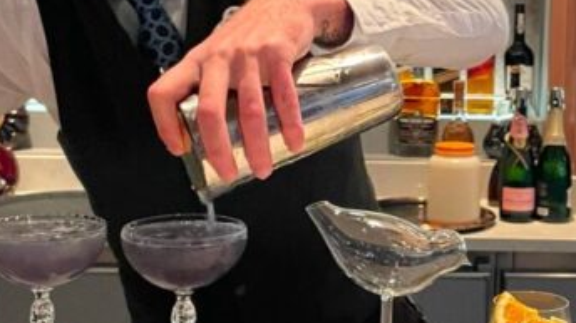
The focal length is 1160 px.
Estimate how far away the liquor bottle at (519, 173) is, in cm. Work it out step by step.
Edge pixels: (517, 111), (516, 222)
Actual span ≈ 26.8 cm
Apparent span = √((517 - 516)² + (222 - 111)²) = 111 px
Depth = focal length · actual span / apparent span = 1160 · 26.8 / 111 = 280.1 cm
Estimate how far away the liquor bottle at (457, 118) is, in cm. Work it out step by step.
Edge pixels: (461, 79), (451, 143)
Actual span ≈ 16.5 cm
Apparent span = √((461 - 451)² + (143 - 79)²) = 65 px
Depth = focal length · actual span / apparent span = 1160 · 16.5 / 65 = 294.5 cm
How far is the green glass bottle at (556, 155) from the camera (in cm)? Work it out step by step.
Edge pixels: (554, 87), (554, 223)
Actual span ≈ 32.8 cm
Apparent span = 223 - 87 = 136 px
Depth = focal length · actual span / apparent span = 1160 · 32.8 / 136 = 279.8 cm
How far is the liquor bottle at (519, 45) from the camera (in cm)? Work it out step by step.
Edge pixels: (519, 3), (519, 91)
Actual span ≈ 23.6 cm
Apparent span = 91 - 3 = 88 px
Depth = focal length · actual span / apparent span = 1160 · 23.6 / 88 = 311.1 cm
